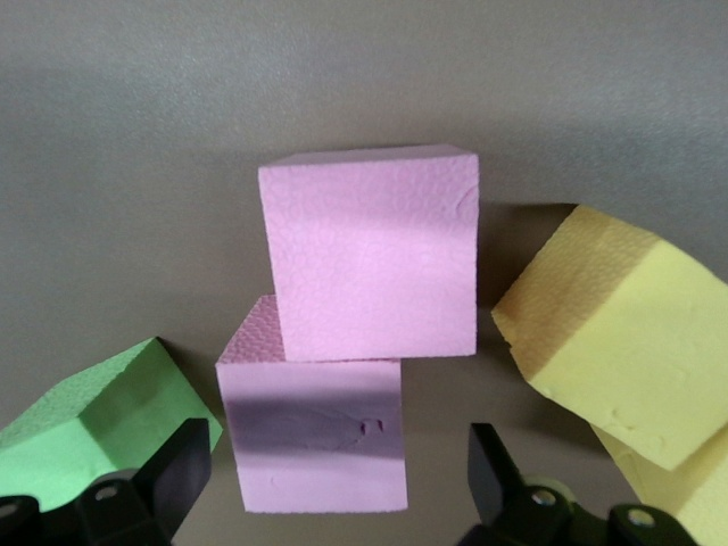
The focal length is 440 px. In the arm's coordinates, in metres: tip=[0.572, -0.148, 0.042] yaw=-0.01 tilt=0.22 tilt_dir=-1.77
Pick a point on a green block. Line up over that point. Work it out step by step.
Green block: at (92, 415)
Spot straight below the gripper: (340, 444)
Offset right in the image ≈ -0.091 m
Offset up in the image ≈ 0.012 m
Image right, in the arm's axes = (cos(yaw), sin(yaw)) = (cos(-0.01), sin(-0.01)) = (1.000, -0.010)
Image up, in the arm's axes = (-sin(yaw), cos(yaw)) = (0.010, 1.000)
Move = offset right × image right + offset up × image up = -0.091 × (1.000, -0.010) + 0.012 × (0.010, 1.000) = (-0.091, 0.013) m
Target = tip + move = (0.572, -0.148) + (-0.091, 0.013) = (0.481, -0.135) m
Distance to move = √((-0.091)² + 0.013²) = 0.092 m
Lined up before moving (within 0.02 m)? 0.092 ≥ 0.02, so no
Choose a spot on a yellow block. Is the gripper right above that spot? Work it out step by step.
Yellow block: at (620, 324)
Spot straight below the gripper: (340, 444)
Offset right in the image ≈ 0.088 m
Offset up in the image ≈ 0.053 m
Image right, in the arm's axes = (cos(yaw), sin(yaw)) = (cos(-0.01), sin(-0.01)) = (1.000, -0.010)
Image up, in the arm's axes = (-sin(yaw), cos(yaw)) = (0.010, 1.000)
Move = offset right × image right + offset up × image up = 0.088 × (1.000, -0.010) + 0.053 × (0.010, 1.000) = (0.089, 0.052) m
Target = tip + move = (0.572, -0.148) + (0.089, 0.052) = (0.661, -0.096) m
Distance to move = √(0.089² + 0.052²) = 0.103 m
Lined up (within 0.02 m)? 0.103 ≥ 0.02, so no
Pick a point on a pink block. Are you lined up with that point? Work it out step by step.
Pink block: at (313, 437)
Spot straight below the gripper: (340, 444)
Offset right in the image ≈ -0.008 m
Offset up in the image ≈ 0.011 m
Image right, in the arm's axes = (cos(yaw), sin(yaw)) = (cos(-0.01), sin(-0.01)) = (1.000, -0.010)
Image up, in the arm's axes = (-sin(yaw), cos(yaw)) = (0.010, 1.000)
Move = offset right × image right + offset up × image up = -0.008 × (1.000, -0.010) + 0.011 × (0.010, 1.000) = (-0.008, 0.011) m
Target = tip + move = (0.572, -0.148) + (-0.008, 0.011) = (0.564, -0.137) m
Distance to move = √((-0.008)² + 0.011²) = 0.014 m
Lined up (within 0.02 m)? 0.014 < 0.02, so yes
